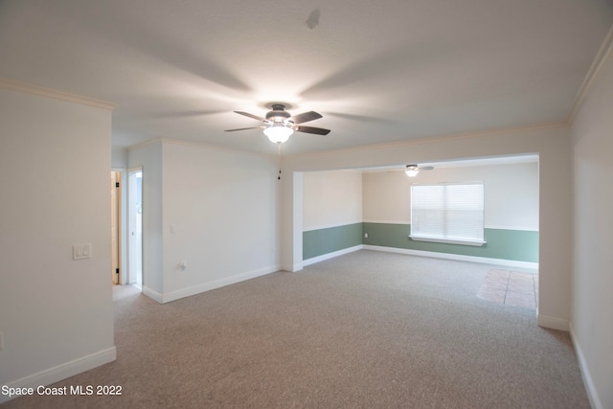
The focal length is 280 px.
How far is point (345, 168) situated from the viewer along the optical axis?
16.9ft

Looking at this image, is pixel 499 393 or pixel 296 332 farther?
pixel 296 332

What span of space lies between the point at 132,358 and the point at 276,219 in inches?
139

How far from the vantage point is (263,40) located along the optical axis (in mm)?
1599

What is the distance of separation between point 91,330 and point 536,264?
7810mm

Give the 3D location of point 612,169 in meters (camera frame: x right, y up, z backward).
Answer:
(1.83, 0.21, -1.67)

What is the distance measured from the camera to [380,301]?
4227 millimetres

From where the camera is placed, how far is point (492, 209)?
655cm

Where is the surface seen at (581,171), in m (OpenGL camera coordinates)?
(2.50, 0.30, -2.54)

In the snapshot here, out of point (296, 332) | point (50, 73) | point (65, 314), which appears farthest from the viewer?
point (296, 332)

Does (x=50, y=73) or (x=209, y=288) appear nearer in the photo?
(x=50, y=73)

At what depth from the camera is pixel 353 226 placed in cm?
821

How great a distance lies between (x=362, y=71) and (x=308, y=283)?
3971 millimetres

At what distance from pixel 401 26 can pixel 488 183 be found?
21.0 ft

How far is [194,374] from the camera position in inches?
96.6

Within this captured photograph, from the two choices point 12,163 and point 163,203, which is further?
point 163,203

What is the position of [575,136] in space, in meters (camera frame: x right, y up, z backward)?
(2.76, 0.70, -2.87)

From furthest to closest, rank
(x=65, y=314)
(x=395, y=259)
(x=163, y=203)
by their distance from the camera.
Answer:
(x=395, y=259)
(x=163, y=203)
(x=65, y=314)

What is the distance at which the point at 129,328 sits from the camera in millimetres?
3332

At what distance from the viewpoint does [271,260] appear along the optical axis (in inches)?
227

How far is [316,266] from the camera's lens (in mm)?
6336

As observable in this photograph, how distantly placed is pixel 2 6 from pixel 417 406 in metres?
3.41

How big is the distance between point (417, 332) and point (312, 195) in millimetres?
4088
